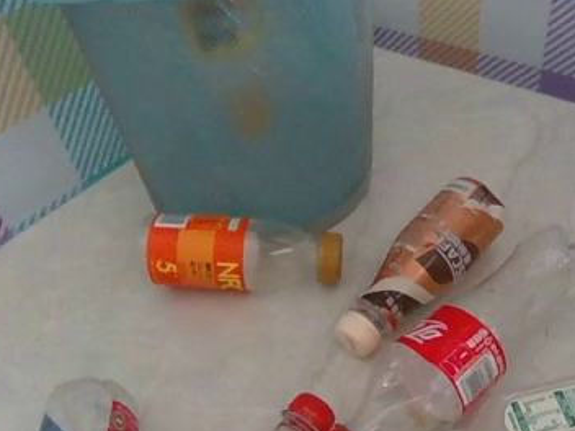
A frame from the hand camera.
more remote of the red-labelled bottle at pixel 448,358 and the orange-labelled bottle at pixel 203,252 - The orange-labelled bottle.
